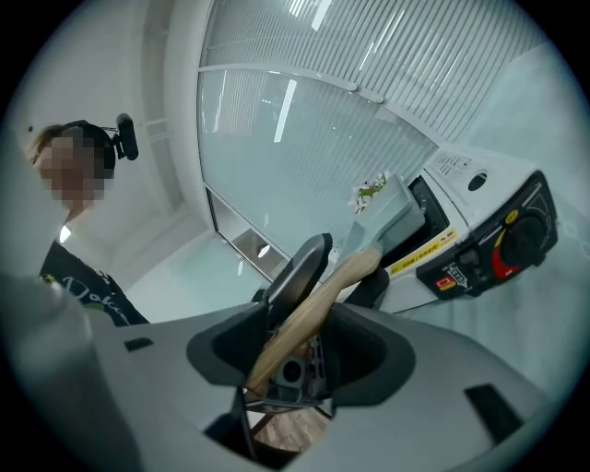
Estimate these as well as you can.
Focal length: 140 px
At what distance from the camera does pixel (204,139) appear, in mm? approximately 941 millimeters
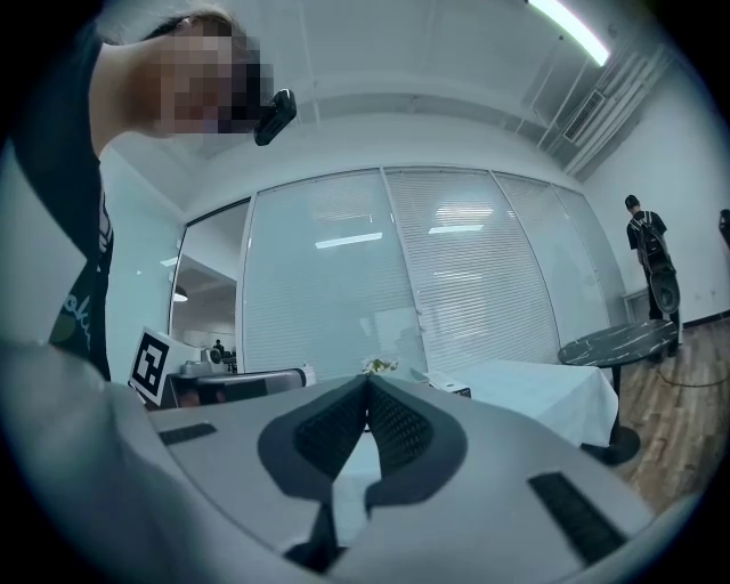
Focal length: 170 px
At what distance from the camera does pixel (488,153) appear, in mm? approximately 1362 millimeters
